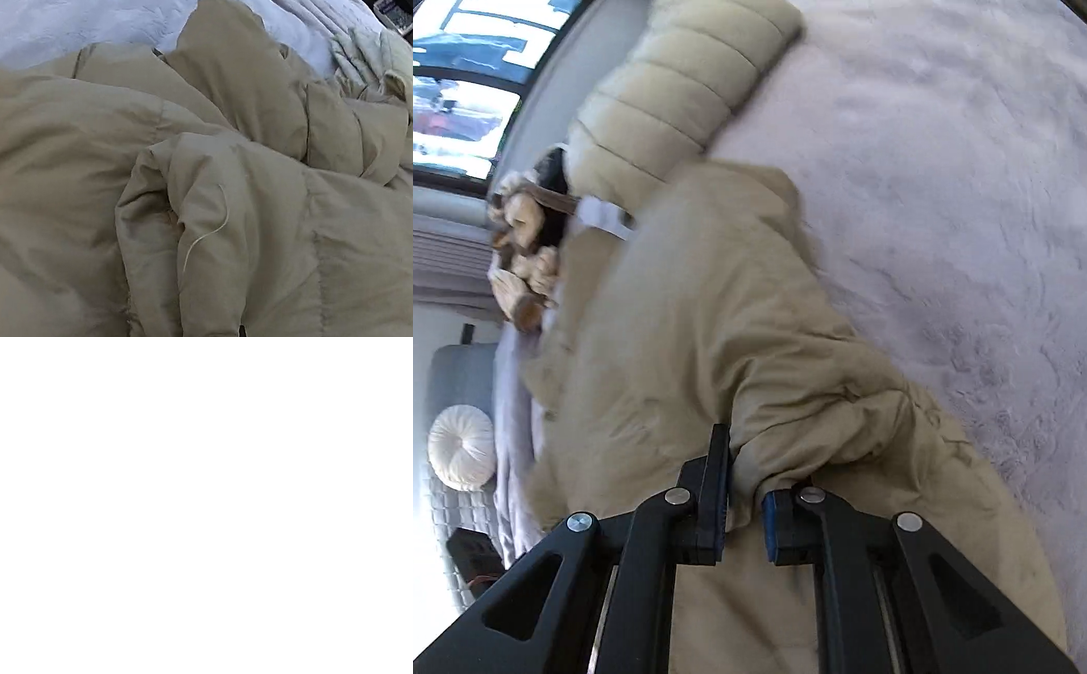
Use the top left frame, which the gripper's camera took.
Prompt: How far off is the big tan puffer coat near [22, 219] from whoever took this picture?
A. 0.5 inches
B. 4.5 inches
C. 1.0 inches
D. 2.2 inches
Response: B. 4.5 inches

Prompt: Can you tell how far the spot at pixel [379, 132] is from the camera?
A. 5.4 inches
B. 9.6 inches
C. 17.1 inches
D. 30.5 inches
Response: B. 9.6 inches

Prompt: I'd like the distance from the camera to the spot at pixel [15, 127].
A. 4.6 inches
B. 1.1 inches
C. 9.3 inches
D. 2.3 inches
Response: A. 4.6 inches

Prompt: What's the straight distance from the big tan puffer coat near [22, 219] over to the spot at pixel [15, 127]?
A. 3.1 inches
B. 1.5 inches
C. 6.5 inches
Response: B. 1.5 inches

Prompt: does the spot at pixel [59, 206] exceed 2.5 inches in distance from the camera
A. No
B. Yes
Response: B. Yes

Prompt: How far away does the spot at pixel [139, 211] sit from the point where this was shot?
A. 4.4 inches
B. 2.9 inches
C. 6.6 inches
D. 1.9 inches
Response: A. 4.4 inches

